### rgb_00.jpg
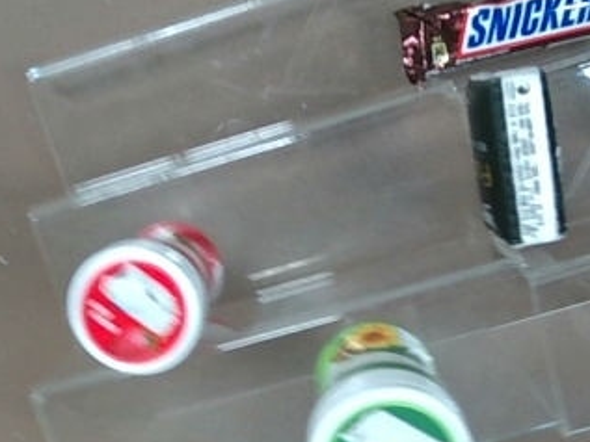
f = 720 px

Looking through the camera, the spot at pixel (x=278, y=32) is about 443 millimeters away.
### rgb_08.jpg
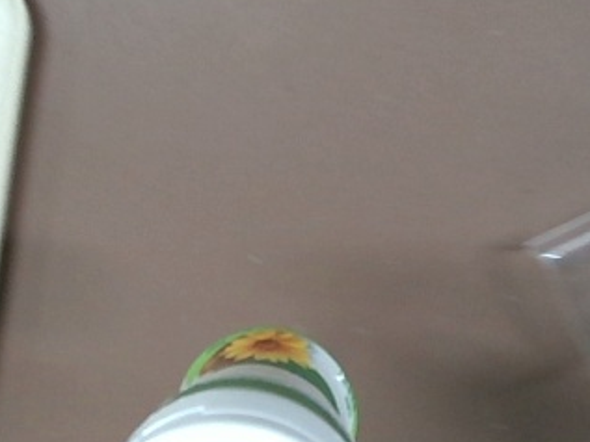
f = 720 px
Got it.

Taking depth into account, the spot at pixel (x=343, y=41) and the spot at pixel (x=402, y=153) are 64 millimeters apart.
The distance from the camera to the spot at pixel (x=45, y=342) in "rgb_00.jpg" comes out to 478 millimeters.
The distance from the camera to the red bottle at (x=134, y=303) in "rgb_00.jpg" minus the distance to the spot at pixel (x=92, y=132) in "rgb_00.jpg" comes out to -164 millimeters.
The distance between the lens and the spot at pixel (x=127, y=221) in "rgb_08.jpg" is 387 millimeters.
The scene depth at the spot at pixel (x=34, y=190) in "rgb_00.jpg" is 464 millimeters.
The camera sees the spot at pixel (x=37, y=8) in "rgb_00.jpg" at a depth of 449 millimeters.
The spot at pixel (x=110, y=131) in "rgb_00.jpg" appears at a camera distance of 456 millimeters.
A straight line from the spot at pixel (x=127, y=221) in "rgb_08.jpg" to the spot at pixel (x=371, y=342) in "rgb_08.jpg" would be 148 millimeters long.
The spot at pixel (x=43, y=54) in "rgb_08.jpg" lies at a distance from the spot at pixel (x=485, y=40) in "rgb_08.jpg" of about 225 millimeters.
